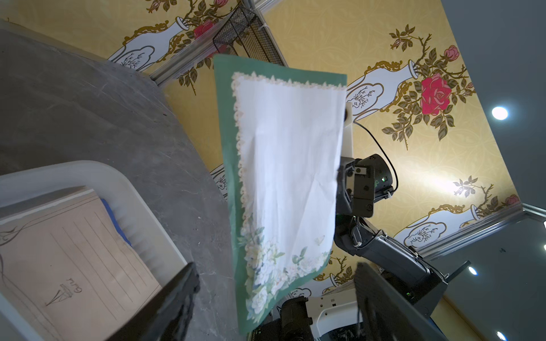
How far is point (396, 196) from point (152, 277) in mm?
782

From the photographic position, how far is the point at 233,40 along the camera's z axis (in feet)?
2.152

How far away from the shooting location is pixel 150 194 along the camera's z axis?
1.303 feet

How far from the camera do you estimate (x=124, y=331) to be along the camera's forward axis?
0.059 m

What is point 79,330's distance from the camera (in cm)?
20.8

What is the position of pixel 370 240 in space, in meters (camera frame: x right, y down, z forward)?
(0.158, 0.117, 0.315)

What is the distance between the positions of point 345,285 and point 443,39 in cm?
91.0

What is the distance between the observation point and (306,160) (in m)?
0.147

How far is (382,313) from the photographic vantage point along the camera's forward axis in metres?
0.071

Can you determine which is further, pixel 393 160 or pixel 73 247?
pixel 393 160

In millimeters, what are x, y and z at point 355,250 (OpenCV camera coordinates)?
(133, 130, 311)

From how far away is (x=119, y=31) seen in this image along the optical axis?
1.491 feet

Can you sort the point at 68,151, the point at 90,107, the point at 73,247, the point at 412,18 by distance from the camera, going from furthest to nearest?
the point at 412,18 → the point at 90,107 → the point at 68,151 → the point at 73,247

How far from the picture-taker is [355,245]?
307 millimetres

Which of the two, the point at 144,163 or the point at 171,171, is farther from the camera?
the point at 171,171

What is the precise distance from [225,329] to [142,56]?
71.3cm

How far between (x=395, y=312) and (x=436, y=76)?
0.847 metres

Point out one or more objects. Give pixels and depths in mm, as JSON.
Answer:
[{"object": "tan lined sheet", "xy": [68, 250], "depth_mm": 229}]
